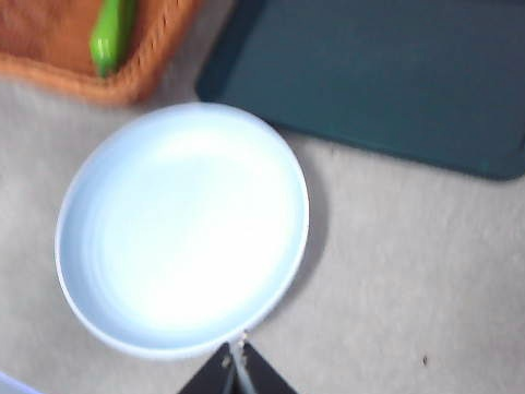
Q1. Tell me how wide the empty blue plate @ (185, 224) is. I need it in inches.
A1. 7.8 inches.

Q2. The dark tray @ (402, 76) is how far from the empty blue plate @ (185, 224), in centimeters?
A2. 20.0 centimeters.

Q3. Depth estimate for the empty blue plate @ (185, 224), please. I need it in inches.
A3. 15.3 inches.

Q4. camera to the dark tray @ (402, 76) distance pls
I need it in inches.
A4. 14.7 inches.

